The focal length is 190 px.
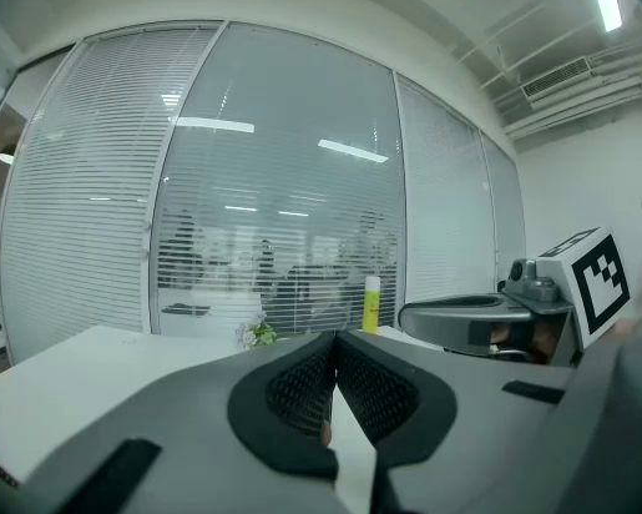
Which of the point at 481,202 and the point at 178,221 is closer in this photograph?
the point at 178,221

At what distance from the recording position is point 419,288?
2.950ft

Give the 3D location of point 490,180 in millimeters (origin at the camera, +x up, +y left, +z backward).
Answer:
(658, -1501, -1228)

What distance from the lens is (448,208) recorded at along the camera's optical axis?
38.89 inches

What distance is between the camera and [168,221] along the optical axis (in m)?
0.537

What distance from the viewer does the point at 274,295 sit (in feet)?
2.190

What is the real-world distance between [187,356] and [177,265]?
0.966ft

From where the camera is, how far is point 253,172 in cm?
63.2

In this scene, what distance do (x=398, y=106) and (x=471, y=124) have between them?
1027mm

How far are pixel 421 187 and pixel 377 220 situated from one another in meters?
0.382

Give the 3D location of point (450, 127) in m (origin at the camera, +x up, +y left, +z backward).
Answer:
(0.962, -0.976, -1.050)

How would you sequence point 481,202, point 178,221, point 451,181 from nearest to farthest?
point 178,221
point 451,181
point 481,202

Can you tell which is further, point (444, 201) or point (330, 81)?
point (444, 201)

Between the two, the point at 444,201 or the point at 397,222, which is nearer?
the point at 397,222

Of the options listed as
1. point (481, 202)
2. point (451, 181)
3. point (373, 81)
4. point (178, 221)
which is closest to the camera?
point (178, 221)

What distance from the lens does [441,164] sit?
981 millimetres

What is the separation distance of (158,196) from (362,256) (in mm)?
808

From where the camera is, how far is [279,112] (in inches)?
25.72

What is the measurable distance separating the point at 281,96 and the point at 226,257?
0.715 metres

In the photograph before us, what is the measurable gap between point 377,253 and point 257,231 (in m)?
0.507

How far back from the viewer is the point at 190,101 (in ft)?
1.712

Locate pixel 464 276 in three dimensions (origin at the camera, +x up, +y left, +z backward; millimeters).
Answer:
(-141, -937, -1051)

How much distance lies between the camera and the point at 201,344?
524mm
